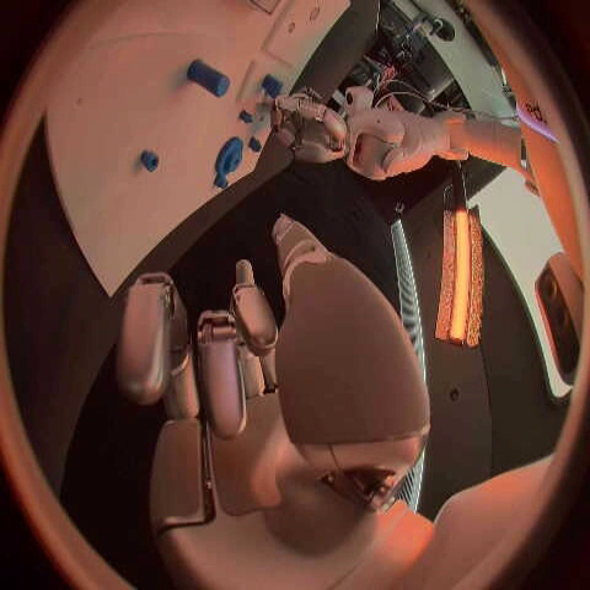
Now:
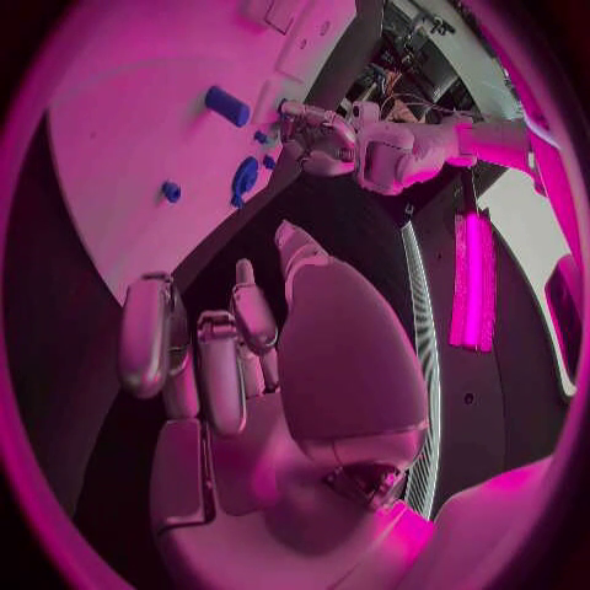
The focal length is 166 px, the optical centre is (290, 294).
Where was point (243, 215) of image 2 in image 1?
[229, 198]
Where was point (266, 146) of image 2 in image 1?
[251, 128]
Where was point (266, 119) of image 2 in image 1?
[251, 99]
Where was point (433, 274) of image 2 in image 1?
[421, 271]
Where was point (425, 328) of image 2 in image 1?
[412, 323]
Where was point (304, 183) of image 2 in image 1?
[294, 174]
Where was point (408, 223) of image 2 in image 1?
[398, 221]
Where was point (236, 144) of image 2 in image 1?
[220, 121]
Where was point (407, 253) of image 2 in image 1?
[395, 250]
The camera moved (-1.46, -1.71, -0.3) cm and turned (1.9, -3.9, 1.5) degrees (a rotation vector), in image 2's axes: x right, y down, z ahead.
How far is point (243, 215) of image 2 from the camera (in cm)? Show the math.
In image 1: (229, 198)
Lens distortion: too large to triangulate
Estimated depth ≈ 42.3 cm
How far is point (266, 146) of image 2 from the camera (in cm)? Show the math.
In image 1: (251, 128)
Lens distortion: too large to triangulate
Estimated depth ≈ 26.5 cm
